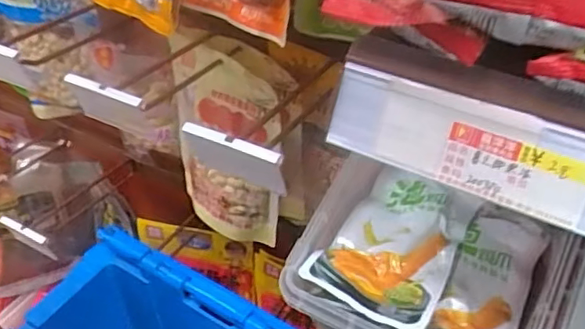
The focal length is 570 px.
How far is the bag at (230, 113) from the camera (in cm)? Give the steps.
Opposite edges: (224, 41), (242, 241)
Real span ≈ 22.7 cm
Span in the image = √((242 - 224)² + (241 - 41)²) = 201 px
Distance from the camera = focal length · real span / span in the image = 570 · 22.7 / 201 = 64.4 cm
